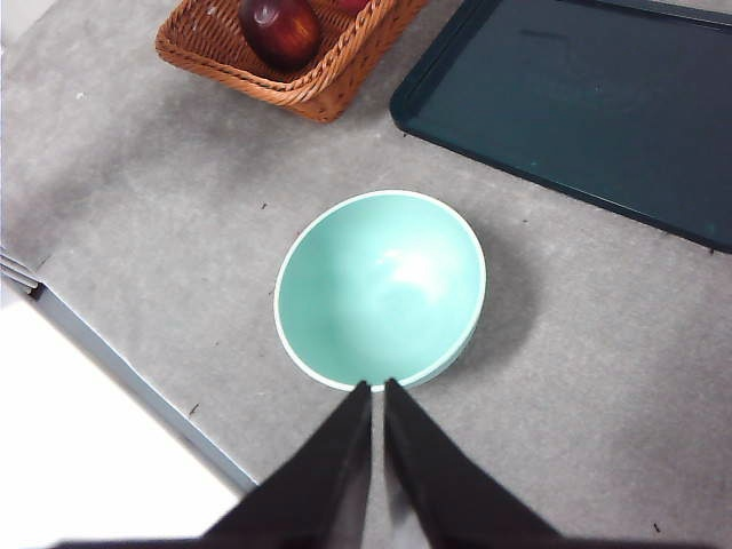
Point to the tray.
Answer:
(583, 104)

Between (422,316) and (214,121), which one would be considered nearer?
(422,316)

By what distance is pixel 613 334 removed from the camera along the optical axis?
28.6cm

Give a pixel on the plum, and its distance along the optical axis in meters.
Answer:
[278, 29], 0.407 meters

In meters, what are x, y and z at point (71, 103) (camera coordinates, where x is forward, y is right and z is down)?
(0.550, -0.323, -0.180)

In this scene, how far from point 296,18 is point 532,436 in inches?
13.72

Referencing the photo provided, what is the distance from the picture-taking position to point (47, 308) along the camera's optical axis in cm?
43.4

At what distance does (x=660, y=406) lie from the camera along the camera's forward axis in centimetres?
26.5

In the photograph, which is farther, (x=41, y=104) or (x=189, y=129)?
(x=41, y=104)

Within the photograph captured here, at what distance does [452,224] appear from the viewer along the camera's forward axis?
0.968 feet

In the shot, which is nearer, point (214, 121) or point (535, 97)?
point (535, 97)

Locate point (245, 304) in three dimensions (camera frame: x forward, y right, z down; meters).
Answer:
(0.371, -0.093, 0.023)

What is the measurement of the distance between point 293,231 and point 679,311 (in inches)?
10.05

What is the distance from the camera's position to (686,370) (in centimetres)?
26.8

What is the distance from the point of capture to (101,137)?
0.51 metres

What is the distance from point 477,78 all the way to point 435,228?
149 mm

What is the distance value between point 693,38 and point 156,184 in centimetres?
42.8

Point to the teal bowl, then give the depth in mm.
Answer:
(380, 288), 341 mm

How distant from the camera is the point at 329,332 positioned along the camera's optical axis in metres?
0.32

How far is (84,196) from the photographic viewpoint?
477 millimetres
